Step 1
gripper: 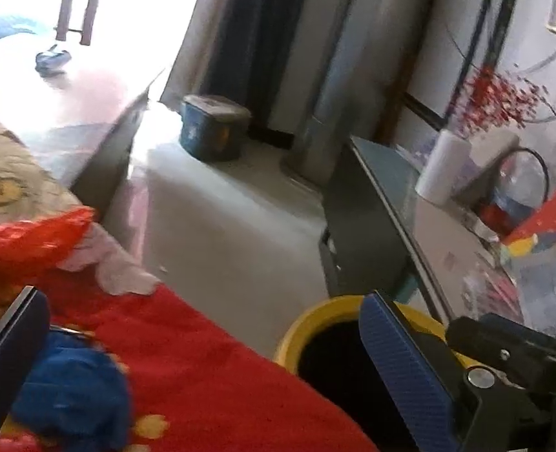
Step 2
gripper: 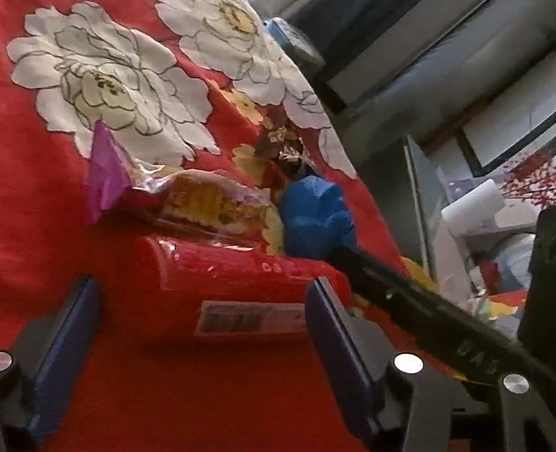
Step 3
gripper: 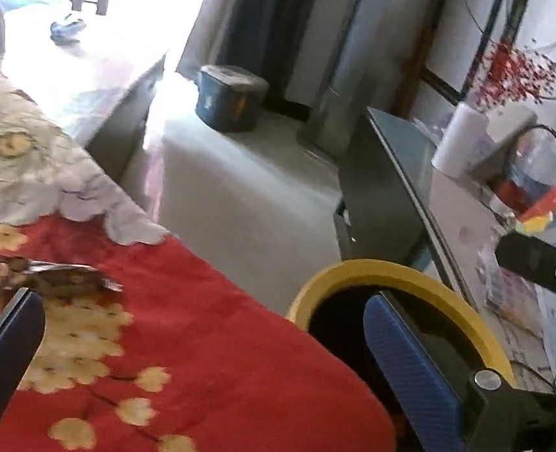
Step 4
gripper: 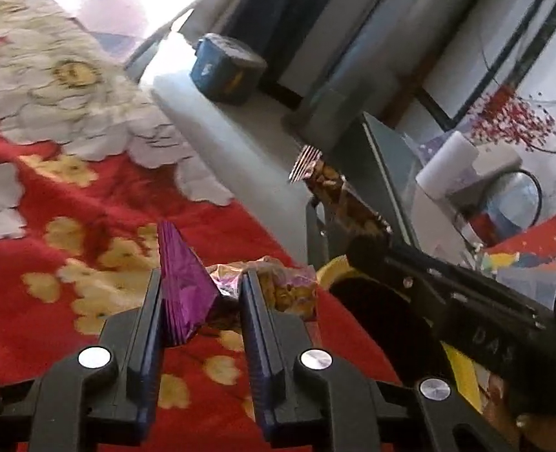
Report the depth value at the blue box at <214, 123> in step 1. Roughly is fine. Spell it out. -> One hundred seventy-four centimetres
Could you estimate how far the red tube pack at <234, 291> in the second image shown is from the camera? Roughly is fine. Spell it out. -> Twelve centimetres
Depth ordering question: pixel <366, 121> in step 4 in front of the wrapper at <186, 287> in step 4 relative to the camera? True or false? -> False
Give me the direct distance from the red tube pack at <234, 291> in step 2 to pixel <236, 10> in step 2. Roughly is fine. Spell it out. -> Twenty-seven centimetres
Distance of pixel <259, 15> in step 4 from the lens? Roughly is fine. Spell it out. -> One hundred eighty centimetres
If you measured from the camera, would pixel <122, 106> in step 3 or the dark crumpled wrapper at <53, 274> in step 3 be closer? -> The dark crumpled wrapper at <53, 274> in step 3
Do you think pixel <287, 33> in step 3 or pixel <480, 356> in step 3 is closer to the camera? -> Pixel <480, 356> in step 3
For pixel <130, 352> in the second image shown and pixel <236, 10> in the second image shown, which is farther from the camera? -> Pixel <236, 10> in the second image shown
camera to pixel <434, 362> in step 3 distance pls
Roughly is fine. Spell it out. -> Eight centimetres
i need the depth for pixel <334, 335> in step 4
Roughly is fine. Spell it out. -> Twenty-five centimetres
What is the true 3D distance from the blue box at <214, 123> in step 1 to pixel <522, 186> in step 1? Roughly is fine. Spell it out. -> One hundred thirty-one centimetres
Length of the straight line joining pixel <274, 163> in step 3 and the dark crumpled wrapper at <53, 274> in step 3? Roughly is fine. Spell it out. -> One hundred fifty-seven centimetres
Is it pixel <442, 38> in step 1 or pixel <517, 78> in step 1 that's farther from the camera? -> Pixel <442, 38> in step 1
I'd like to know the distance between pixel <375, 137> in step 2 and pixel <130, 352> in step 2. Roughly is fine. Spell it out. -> One hundred ninety-five centimetres
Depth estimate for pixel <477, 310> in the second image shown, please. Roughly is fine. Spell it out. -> Ninety-four centimetres
